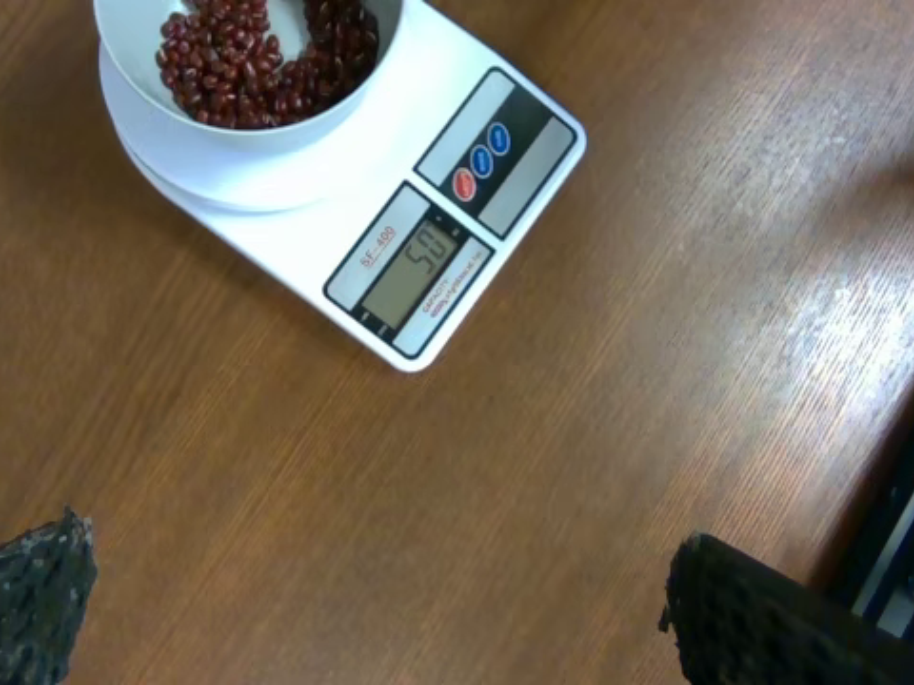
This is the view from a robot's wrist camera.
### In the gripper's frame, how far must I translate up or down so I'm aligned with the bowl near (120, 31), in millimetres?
up 76

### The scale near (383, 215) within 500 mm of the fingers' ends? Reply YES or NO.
YES.

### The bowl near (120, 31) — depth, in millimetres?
243

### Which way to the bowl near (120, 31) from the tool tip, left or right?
left

